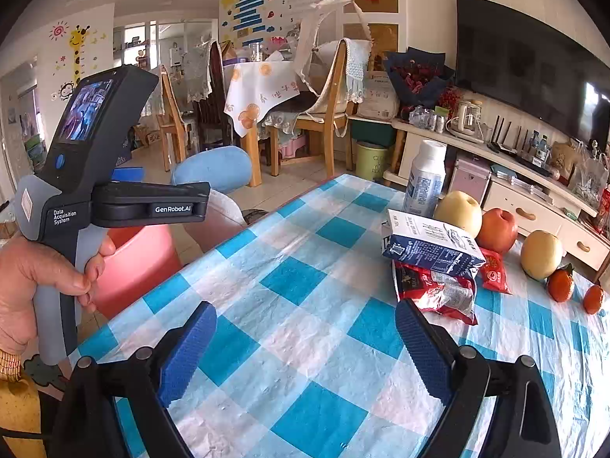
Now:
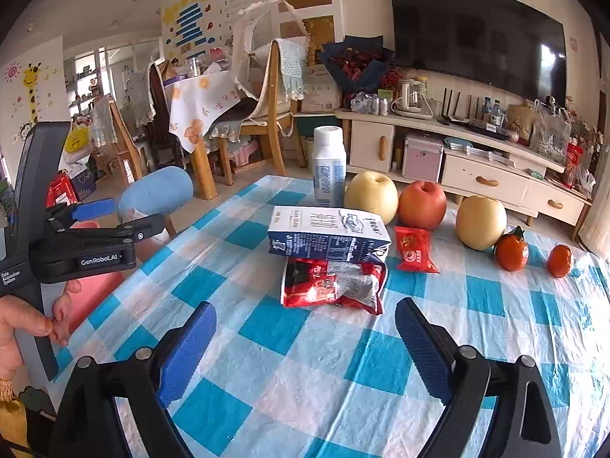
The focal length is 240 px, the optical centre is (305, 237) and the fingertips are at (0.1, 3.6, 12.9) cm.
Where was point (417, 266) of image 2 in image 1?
[497, 286]
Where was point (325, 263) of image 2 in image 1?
[429, 272]
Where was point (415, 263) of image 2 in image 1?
[496, 283]
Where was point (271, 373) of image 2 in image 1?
[386, 377]
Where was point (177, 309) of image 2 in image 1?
[271, 302]
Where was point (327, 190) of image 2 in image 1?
[422, 201]
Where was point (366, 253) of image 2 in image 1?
[465, 268]
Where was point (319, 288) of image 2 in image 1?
[430, 295]
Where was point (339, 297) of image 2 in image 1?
[442, 306]
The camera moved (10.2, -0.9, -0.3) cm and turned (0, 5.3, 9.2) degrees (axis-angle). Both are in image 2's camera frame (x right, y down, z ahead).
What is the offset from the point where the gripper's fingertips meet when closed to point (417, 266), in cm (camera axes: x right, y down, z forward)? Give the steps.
Match in image 1: (497, 286)
Lens distortion: too large to triangulate
Estimated depth ≈ 25.5 cm
Right of the camera ≈ 13.0 cm
Down from the camera ≈ 3.4 cm
From the fingertips = (right, down, depth) - fingertips = (13.0, 3.4, 25.5) - (0.1, 3.6, 12.9) = (12.9, -0.2, 12.6) cm
Between the fingers? no
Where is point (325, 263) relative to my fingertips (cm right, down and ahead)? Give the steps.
Match in image 1: (429, 272)
Lens distortion: too large to triangulate
Estimated depth ≈ 26.4 cm
Right of the camera = (x - centre x) * depth / focal length = (325 - 305) * 26.4 / 240 = 2.2 cm
Down from the camera = (y - centre y) * depth / focal length = (263 - 237) * 26.4 / 240 = 2.9 cm
From the fingertips = (right, down, depth) - fingertips = (2.2, 2.9, 26.4) - (0.1, 3.6, 12.9) = (2.1, -0.7, 13.5) cm
Between the fingers? no
